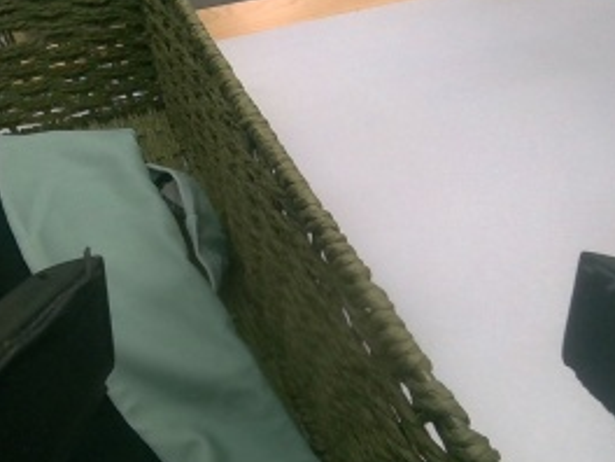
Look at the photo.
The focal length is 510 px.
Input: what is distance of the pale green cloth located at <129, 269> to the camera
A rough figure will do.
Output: About 19 cm
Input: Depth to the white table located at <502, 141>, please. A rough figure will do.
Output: About 35 cm
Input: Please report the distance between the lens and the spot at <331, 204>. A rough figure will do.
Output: About 30 cm
